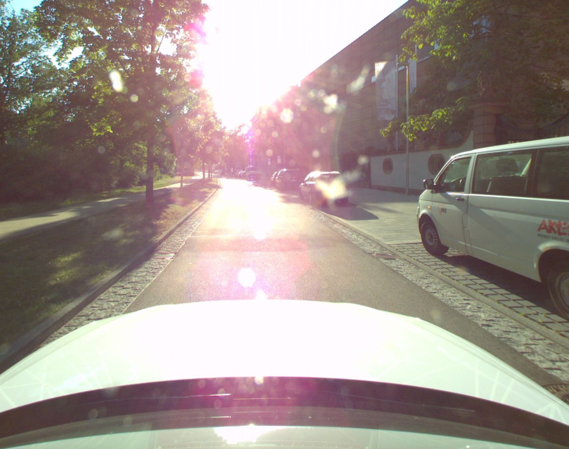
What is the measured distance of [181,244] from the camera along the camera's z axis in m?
7.52

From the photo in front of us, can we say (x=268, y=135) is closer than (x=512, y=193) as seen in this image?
No

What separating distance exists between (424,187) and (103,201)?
13.0 m

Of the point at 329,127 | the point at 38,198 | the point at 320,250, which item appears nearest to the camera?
the point at 320,250

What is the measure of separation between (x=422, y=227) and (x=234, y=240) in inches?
153

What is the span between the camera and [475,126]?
14057 millimetres

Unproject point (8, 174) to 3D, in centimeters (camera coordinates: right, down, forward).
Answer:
(-1100, -188, 1231)

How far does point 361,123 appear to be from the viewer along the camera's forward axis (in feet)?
115

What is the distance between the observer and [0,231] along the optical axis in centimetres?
701

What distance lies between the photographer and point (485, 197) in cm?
510

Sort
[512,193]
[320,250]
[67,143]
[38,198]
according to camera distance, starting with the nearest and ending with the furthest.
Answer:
[512,193] < [320,250] < [38,198] < [67,143]

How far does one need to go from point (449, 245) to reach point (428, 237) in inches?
32.0

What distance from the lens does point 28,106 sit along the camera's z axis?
42.2 m

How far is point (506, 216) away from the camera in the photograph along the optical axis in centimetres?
470

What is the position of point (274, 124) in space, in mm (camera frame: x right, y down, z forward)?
(-1688, -15458, 51578)

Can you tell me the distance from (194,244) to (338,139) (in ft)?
116

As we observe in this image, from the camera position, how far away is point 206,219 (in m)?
10.9

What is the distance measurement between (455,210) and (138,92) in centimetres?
833

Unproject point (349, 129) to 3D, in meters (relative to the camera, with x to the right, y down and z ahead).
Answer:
(7.03, -10.49, 37.37)

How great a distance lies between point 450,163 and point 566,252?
250cm

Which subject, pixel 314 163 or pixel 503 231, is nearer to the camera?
pixel 503 231

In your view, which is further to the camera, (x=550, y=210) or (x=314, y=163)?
(x=314, y=163)

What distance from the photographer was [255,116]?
7523cm
